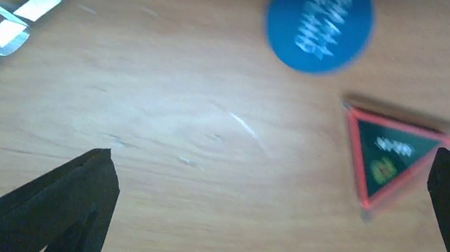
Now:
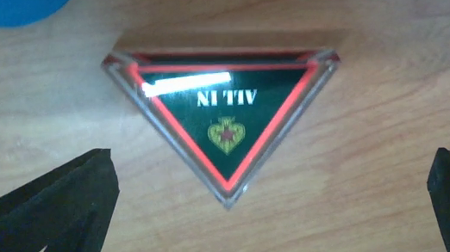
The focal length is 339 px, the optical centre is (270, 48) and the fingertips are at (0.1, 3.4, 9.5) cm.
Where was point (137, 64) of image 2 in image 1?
[355, 113]
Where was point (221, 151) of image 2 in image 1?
[375, 181]
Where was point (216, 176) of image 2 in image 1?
[365, 197]
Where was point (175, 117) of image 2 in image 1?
[360, 150]
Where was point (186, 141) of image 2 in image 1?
[360, 167]
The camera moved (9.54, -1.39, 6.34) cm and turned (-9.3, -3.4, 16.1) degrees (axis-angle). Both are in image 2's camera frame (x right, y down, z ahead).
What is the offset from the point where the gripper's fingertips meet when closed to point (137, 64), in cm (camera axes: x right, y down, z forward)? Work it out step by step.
Same point in image 1: (355, 113)
Lens distortion: small
Corrected for the turn = (355, 113) rotated by (9.3, 3.4, -16.1) degrees = (383, 30)
Parallax in x = 383 - 137 = 246 px
Pixels from centre = 383 - 270 = 113 px
Depth = (focal length * move right - pixels from centre * move ahead) / parallax = (339 * 9.54 - 113 * 6.34) / 246 = (3234.06 - 716.42) / 246 = 2517.64 / 246 = 10.2 cm
Right of the camera = (x - centre x) * depth / focal length = (137 - 270) * 10.2 / 339 = -4.0 cm
Down from the camera = (y - centre y) * depth / focal length = (64 - 48) * 10.2 / 339 = 0.5 cm
Offset = (right, down, depth) - fingertips = (-4.0, 0.5, 10.2) - (0.1, 3.4, 9.5) = (-4.1, -2.9, 0.7) cm
Between the fingers? no
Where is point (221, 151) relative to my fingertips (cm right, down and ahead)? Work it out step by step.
Same point in image 1: (375, 181)
Lens distortion: small
Corrected for the turn = (375, 181) rotated by (9.3, 3.4, -16.1) degrees = (417, 88)
Parallax in x = 417 - 221 = 196 px
Pixels from centre = 417 - 270 = 147 px
Depth = (focal length * move right - pixels from centre * move ahead) / parallax = (339 * 9.54 - 147 * 6.34) / 196 = (3234.06 - 931.98) / 196 = 2302.08 / 196 = 11.7 cm
Right of the camera = (x - centre x) * depth / focal length = (221 - 270) * 11.7 / 339 = -1.7 cm
Down from the camera = (y - centre y) * depth / focal length = (151 - 48) * 11.7 / 339 = 3.6 cm
Offset = (right, down, depth) - fingertips = (-1.7, 3.6, 11.7) - (0.1, 3.4, 9.5) = (-1.8, 0.2, 2.2) cm
Between the fingers? no
